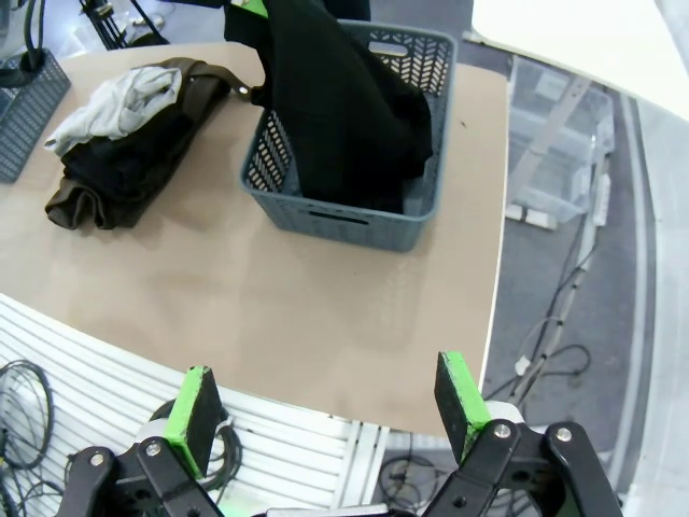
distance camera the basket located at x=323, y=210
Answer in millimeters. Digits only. 422
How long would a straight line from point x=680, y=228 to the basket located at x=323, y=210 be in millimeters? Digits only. 1552
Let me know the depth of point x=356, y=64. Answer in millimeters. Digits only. 323
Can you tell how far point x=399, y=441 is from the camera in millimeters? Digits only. 1199
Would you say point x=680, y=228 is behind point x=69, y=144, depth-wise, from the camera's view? yes
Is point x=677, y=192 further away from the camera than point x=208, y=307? yes
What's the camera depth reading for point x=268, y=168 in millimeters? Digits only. 495
